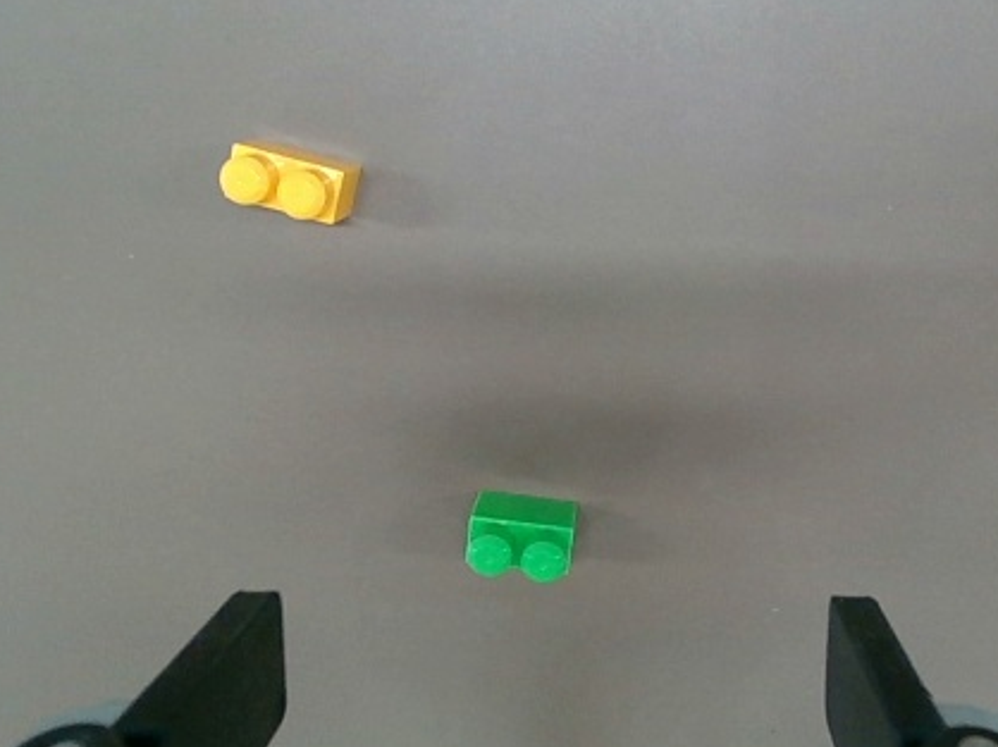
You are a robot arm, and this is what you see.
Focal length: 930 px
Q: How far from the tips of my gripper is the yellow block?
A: It's 393 mm.
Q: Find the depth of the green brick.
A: Estimated at 552 mm.
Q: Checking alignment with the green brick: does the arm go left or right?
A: Left, no doubt.
